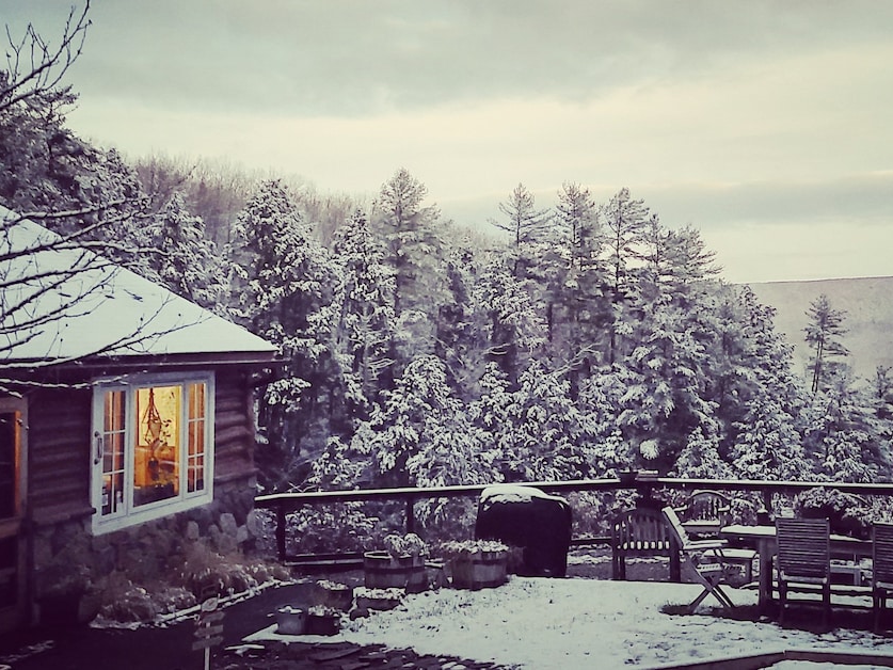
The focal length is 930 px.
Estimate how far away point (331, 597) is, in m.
7.336
